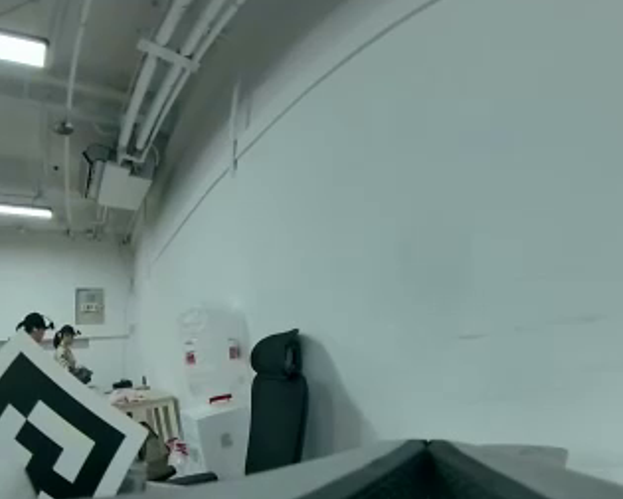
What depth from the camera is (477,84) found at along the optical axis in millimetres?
669

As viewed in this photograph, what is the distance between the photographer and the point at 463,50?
2.362 feet

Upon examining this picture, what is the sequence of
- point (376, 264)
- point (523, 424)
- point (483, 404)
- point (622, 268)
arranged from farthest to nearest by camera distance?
point (376, 264) → point (483, 404) → point (523, 424) → point (622, 268)

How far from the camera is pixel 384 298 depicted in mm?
814

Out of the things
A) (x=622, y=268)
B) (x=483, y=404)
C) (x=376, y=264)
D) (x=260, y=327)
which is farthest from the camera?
(x=260, y=327)

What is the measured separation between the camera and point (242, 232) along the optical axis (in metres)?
1.605

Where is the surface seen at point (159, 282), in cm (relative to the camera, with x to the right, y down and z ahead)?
(-157.3, 29.7, 318.1)

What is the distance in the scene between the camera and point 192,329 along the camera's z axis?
4.630 ft

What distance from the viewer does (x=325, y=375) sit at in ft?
3.225

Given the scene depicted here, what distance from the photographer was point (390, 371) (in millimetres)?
766

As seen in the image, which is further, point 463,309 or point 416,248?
point 416,248

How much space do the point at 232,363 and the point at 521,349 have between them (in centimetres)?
126.9

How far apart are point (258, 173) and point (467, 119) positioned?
109.1 centimetres

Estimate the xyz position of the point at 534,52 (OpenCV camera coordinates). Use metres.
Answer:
(0.499, -0.528, 0.547)

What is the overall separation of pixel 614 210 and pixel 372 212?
642 mm

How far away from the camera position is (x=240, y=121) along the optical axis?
75.47 inches

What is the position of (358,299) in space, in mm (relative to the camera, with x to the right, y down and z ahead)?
(137, 151, 893)

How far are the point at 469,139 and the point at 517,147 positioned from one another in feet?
0.432

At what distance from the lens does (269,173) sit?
1457 mm

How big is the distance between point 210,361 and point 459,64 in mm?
1499

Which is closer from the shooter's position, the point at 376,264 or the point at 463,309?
the point at 463,309

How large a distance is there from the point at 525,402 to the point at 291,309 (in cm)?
87.8

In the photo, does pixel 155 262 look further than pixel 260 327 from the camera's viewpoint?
Yes
